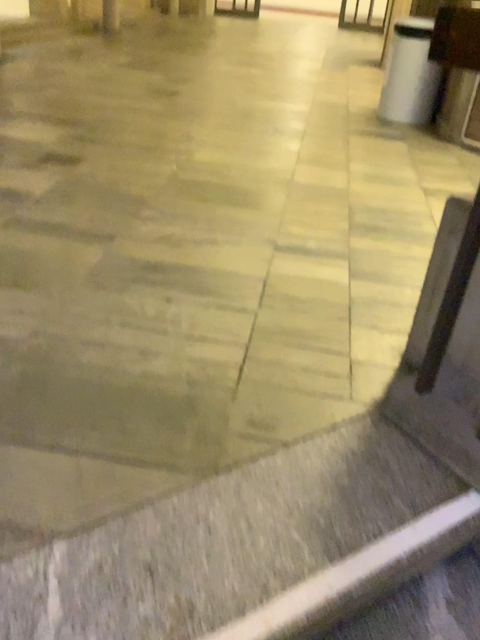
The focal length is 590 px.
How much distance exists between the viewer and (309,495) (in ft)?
4.14

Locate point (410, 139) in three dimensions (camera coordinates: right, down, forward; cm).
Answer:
(126, -133, 430)

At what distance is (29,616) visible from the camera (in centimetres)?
99

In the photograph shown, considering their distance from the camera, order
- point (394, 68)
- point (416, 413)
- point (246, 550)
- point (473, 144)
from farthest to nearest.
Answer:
point (394, 68)
point (473, 144)
point (416, 413)
point (246, 550)

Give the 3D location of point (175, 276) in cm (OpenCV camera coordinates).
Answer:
(-23, -15, 206)

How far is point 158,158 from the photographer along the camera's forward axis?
327cm

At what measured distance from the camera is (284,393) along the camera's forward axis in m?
1.56

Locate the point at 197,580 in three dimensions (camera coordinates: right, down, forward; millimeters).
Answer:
(-78, 471, 1068)

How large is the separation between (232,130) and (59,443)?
3.09m

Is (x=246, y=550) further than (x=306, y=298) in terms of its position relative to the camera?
No

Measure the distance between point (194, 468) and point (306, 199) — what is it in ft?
6.27

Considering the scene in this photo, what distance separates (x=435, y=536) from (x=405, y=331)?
80 centimetres

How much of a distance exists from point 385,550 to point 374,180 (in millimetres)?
2536

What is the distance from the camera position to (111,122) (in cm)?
388

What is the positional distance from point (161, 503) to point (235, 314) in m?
0.79

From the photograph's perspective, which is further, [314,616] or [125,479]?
[125,479]

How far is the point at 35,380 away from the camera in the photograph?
1.50m

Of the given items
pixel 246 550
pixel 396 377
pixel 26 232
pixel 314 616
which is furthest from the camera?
pixel 26 232

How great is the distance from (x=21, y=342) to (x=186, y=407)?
523mm

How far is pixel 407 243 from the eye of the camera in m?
2.54

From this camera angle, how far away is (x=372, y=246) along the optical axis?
2.48 m

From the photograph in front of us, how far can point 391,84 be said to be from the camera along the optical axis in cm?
471
